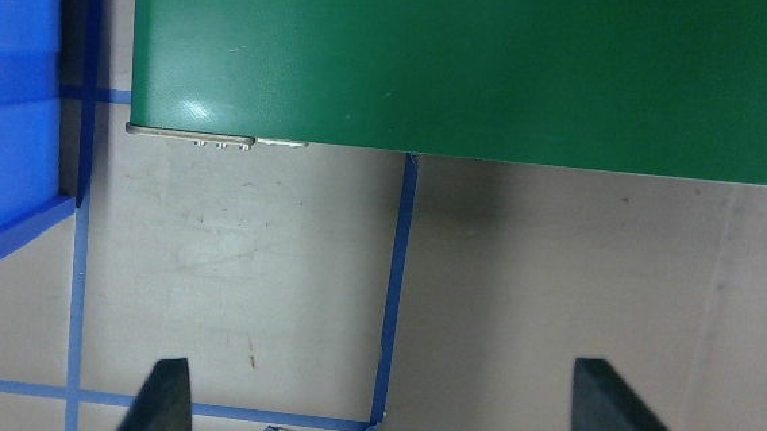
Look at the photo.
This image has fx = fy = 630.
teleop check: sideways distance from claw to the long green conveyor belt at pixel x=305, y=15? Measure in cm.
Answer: 3.4 left
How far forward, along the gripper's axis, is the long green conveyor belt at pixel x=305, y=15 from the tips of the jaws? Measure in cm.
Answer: 23.3
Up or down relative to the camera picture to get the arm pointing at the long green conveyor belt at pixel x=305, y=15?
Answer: up
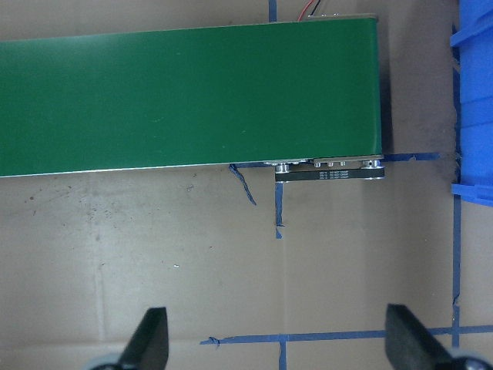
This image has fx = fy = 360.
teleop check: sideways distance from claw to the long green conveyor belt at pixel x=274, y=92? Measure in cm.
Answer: 1.7 right
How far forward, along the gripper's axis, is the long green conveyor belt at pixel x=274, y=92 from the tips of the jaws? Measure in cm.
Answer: 25.4
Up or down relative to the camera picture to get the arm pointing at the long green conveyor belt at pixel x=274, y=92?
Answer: up
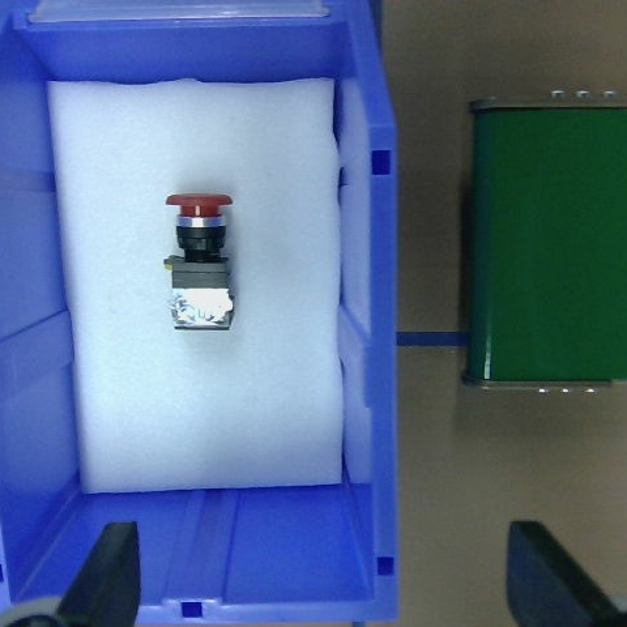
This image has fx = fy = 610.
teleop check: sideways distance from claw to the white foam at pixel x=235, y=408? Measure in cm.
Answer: 4.4 left
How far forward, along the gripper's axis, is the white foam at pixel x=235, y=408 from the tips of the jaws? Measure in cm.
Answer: 22.6
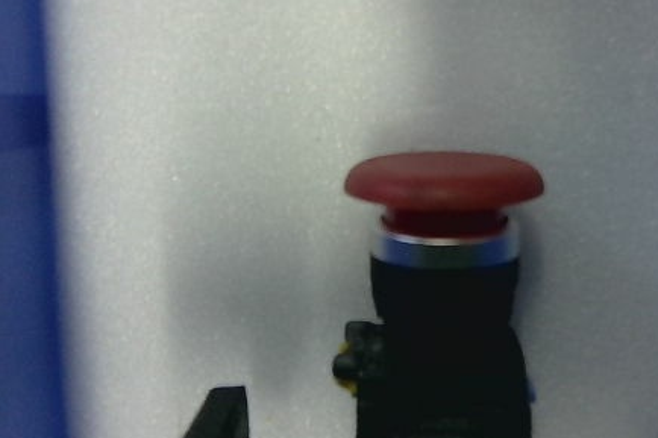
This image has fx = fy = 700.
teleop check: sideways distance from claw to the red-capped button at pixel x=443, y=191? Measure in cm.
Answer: 0.7 left
